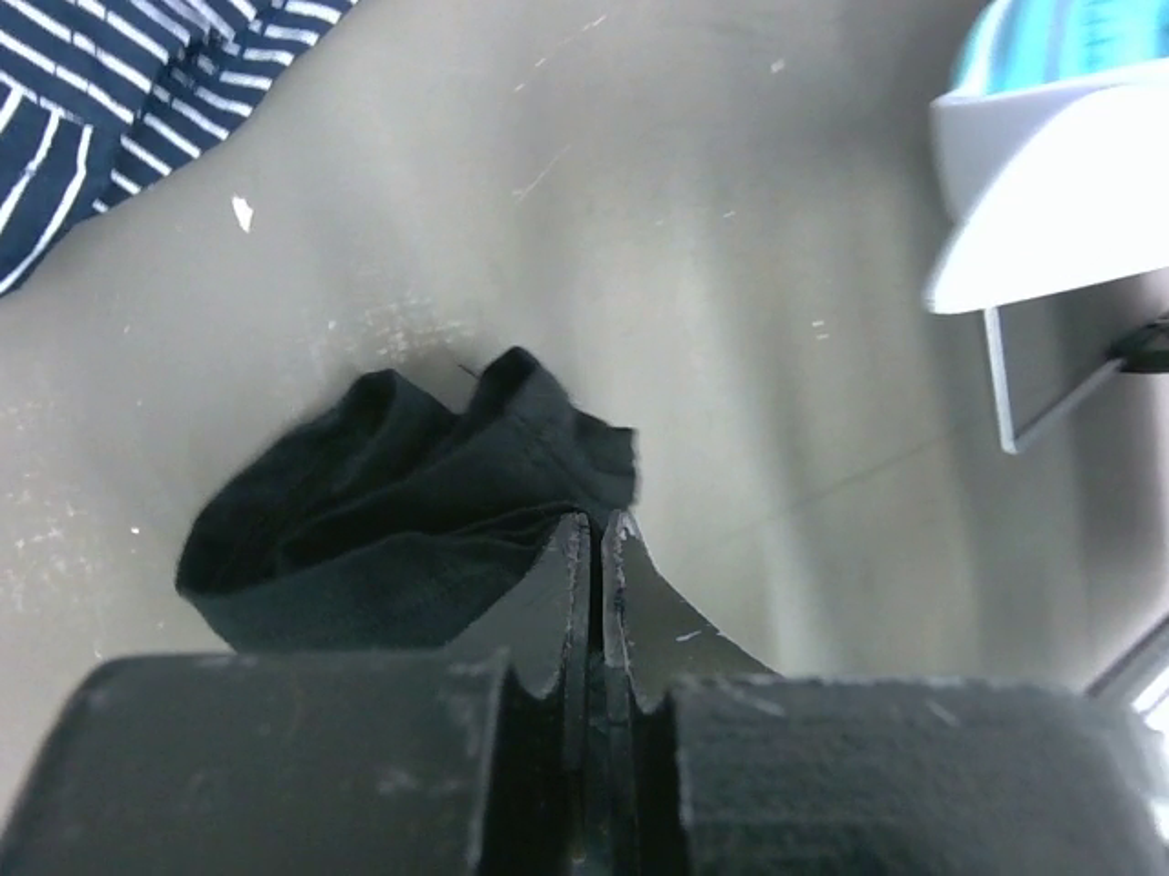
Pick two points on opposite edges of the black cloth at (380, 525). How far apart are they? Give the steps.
True size ≈ 8.9 cm
Edge pixels: (225, 639), (563, 392)
Size in the image = sqrt((563 - 225)^2 + (639 - 392)^2) = 419 px
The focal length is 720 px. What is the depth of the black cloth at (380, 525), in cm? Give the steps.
Distance from the camera = focal length * true size / size in the image = 720 * 8.9 / 419 = 15.3 cm
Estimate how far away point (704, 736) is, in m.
0.03
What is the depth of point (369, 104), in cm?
16.3
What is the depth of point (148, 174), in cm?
13.4
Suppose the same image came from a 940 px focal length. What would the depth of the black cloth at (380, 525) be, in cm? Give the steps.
Distance from the camera = focal length * true size / size in the image = 940 * 8.9 / 419 = 20.0 cm
